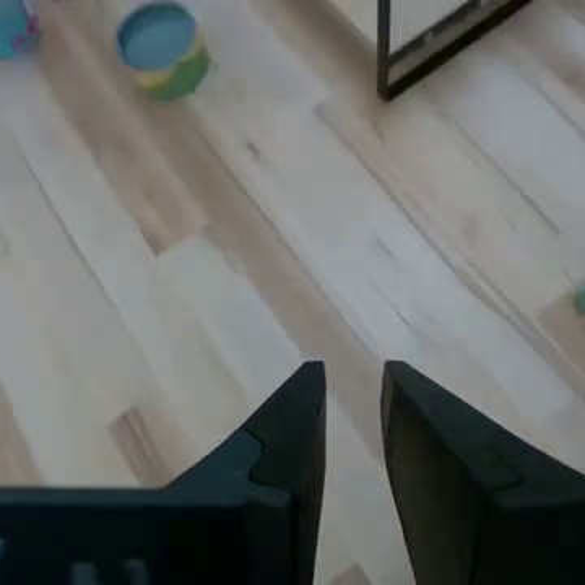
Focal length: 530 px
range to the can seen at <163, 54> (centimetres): 39.1
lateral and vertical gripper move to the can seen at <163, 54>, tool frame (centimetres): 11.9 to the left, 9.0 up
